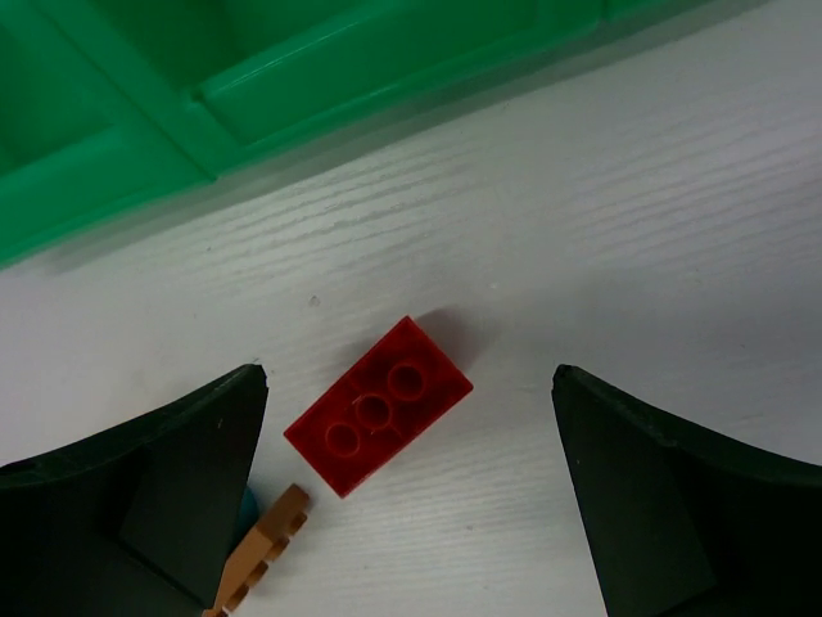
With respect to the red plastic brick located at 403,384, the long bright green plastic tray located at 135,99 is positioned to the left in the frame.
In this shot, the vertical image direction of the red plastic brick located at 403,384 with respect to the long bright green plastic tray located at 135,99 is down.
